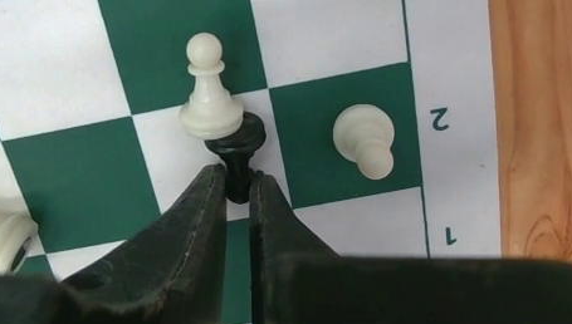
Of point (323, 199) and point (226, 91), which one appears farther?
point (323, 199)

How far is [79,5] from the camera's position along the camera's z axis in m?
0.128

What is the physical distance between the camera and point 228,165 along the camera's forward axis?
0.139 m

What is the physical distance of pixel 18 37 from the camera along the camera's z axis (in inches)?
5.14

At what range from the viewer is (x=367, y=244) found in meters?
0.163

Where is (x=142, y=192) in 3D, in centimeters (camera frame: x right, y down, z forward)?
(-4.0, 0.8, 15.1)

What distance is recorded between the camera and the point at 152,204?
153mm

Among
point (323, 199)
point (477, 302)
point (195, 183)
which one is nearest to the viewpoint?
point (477, 302)

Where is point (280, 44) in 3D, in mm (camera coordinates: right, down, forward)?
(-1, -30, 135)

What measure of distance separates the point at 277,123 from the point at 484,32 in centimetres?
5.8

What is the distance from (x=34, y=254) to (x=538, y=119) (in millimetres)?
149

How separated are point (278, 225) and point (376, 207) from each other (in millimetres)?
62

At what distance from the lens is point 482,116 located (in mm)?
147

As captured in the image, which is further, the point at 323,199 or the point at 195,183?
the point at 323,199

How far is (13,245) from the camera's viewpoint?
0.464ft

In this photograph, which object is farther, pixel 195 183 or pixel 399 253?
pixel 399 253

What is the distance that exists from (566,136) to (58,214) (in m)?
0.144

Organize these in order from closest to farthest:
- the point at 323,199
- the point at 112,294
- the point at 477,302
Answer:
the point at 477,302, the point at 112,294, the point at 323,199

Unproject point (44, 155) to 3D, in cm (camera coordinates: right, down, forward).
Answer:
(-6.6, -0.2, 14.5)

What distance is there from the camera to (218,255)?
12.9 cm

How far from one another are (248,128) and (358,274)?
0.102m

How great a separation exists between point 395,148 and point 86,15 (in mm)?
88

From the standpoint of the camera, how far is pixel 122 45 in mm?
133
